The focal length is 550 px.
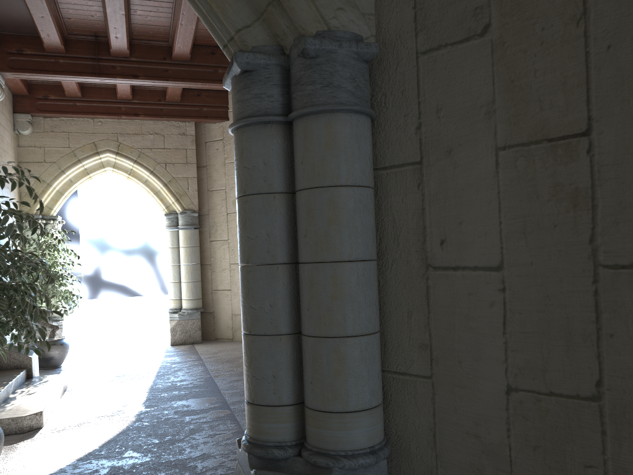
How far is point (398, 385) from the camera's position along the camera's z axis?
182 cm

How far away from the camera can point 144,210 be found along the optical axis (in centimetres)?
886

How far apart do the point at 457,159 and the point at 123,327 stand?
29.1 ft

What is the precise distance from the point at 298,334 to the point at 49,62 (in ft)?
15.7

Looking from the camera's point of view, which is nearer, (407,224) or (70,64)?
(407,224)

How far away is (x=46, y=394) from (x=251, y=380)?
306 cm

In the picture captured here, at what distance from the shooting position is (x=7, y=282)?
9.25 ft

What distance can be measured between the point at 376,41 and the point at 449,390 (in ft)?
3.81

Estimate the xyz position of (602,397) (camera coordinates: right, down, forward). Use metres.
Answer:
(0.72, 0.34, 1.38)

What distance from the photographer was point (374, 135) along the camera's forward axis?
1850mm

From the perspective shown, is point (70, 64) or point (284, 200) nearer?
point (284, 200)

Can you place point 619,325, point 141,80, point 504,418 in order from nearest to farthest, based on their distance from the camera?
point 619,325 → point 504,418 → point 141,80

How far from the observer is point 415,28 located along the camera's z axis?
67.9 inches

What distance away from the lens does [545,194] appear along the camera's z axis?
4.80 feet

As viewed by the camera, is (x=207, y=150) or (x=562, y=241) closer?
(x=562, y=241)

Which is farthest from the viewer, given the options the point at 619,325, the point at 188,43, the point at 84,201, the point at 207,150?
the point at 84,201

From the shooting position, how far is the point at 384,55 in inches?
71.3

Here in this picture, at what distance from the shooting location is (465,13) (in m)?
1.60

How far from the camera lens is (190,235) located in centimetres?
722

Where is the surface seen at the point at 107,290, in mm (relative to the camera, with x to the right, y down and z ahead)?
(-3318, 433, 8683)

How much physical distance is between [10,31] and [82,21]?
715mm

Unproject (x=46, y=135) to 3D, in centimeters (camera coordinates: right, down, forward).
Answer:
(-332, -156, 673)

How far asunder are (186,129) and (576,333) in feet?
21.6
